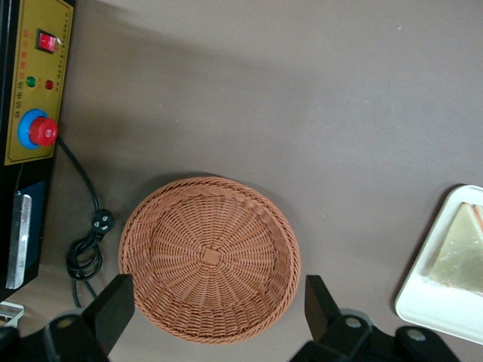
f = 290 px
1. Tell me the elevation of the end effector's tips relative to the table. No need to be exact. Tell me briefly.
I'd estimate 33 cm.
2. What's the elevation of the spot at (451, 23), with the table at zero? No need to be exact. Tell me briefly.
Its height is 0 cm.
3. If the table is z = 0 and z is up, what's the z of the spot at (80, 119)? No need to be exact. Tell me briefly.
It's 0 cm up.
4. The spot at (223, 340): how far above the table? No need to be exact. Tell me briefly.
Its height is 6 cm.
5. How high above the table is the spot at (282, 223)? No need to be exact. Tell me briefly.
It's 6 cm up.
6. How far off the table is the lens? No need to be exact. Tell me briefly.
The camera is at 48 cm.
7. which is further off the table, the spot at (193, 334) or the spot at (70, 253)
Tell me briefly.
It's the spot at (193, 334).
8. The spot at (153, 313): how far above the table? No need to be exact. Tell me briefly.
Its height is 5 cm.
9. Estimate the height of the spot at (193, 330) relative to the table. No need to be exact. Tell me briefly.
It's 4 cm up.
